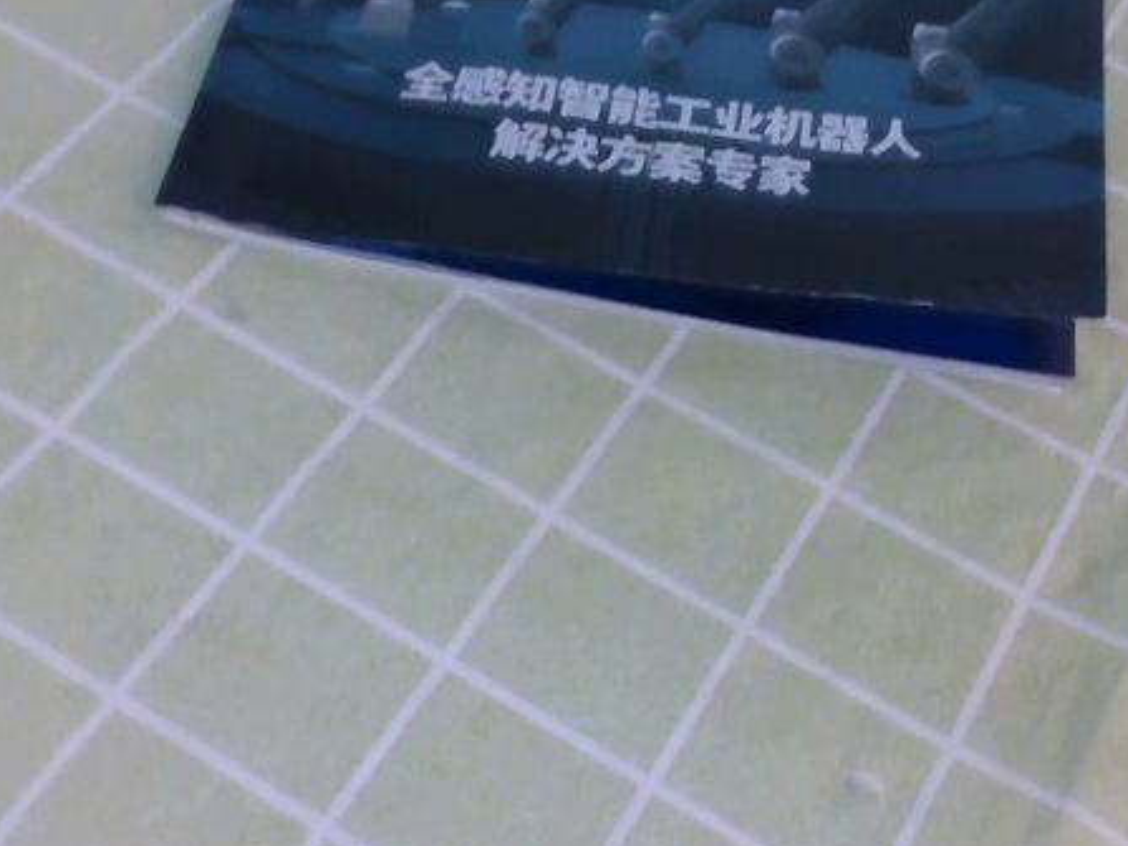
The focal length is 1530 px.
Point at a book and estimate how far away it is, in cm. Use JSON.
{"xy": [733, 77], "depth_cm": 36.8}
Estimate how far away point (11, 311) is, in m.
0.329
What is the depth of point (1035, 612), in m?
0.327
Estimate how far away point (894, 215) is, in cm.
35.2
